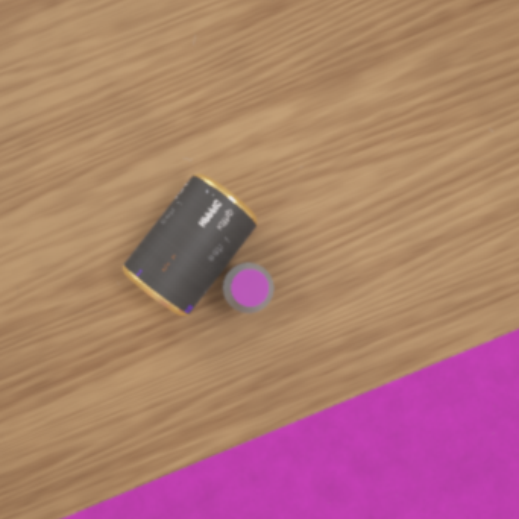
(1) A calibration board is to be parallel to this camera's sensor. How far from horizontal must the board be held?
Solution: 5 degrees
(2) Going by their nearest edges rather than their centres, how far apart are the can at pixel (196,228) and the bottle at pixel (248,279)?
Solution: 5 millimetres
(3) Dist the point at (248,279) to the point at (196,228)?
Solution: 62 millimetres
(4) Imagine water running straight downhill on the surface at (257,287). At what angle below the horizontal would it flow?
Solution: 0 degrees
